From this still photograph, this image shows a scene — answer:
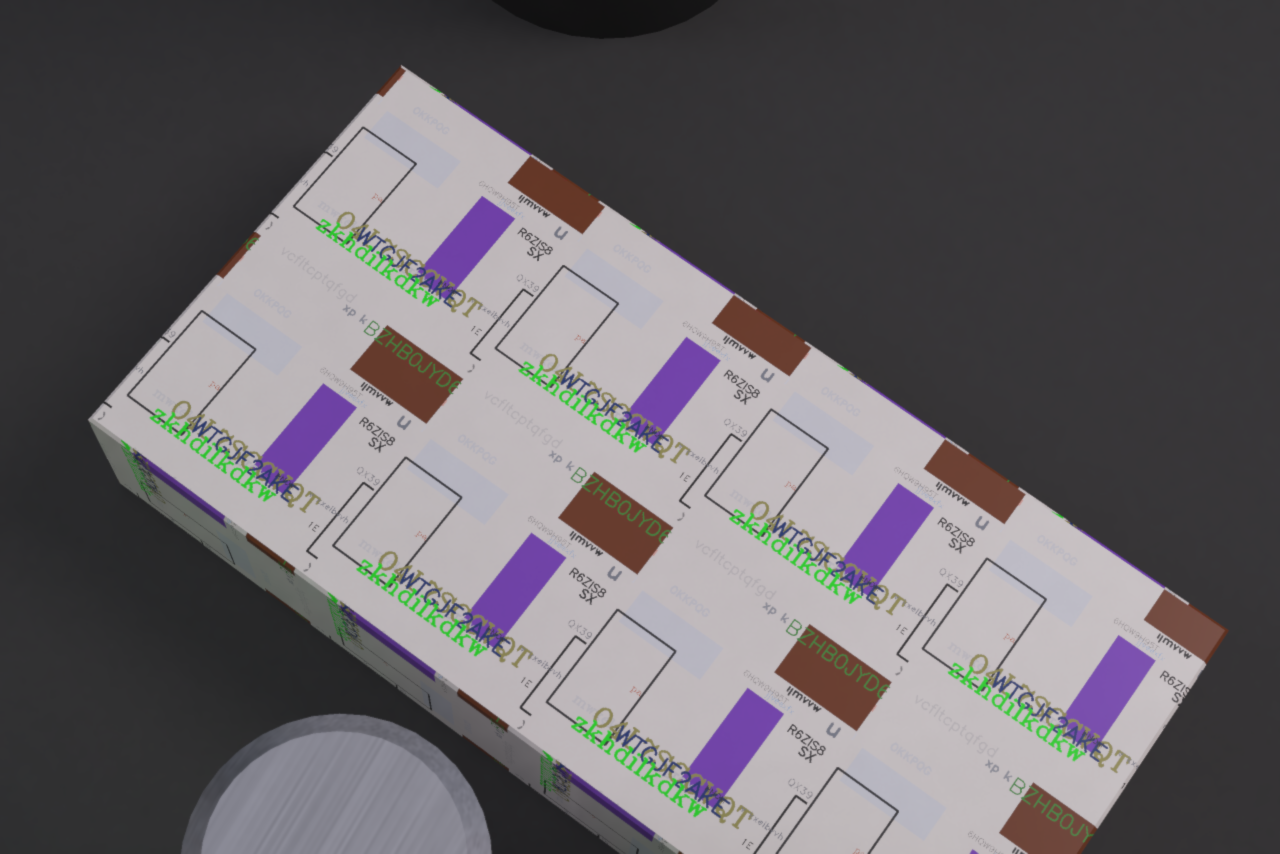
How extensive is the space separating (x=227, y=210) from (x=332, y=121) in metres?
0.04

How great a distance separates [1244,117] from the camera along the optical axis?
23.98 inches

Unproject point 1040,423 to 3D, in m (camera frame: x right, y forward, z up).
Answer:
(0.097, 0.577, 0.001)

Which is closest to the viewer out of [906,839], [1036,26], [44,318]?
[906,839]

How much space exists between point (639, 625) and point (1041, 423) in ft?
0.42

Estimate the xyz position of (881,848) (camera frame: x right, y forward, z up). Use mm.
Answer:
(50, 495, -88)

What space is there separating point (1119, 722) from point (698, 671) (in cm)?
9.1

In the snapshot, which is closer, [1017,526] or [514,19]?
[1017,526]

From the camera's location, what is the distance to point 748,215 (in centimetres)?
59.3

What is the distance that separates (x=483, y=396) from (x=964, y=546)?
0.11 metres

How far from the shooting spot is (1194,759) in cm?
55.0

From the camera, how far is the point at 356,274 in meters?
0.54

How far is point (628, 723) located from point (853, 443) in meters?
0.08

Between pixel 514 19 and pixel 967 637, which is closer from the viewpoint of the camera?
pixel 967 637

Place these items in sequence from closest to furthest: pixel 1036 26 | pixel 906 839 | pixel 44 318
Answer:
pixel 906 839
pixel 44 318
pixel 1036 26

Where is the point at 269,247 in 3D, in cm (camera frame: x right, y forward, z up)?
(-8.4, 53.7, 4.1)

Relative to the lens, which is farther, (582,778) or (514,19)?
(514,19)

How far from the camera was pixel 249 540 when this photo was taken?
515mm

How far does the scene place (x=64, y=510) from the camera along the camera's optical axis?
559 mm

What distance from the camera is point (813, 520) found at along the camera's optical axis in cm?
52.0

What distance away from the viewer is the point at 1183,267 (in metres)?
0.59

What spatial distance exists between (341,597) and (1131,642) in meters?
0.17

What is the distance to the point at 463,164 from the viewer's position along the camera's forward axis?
546mm
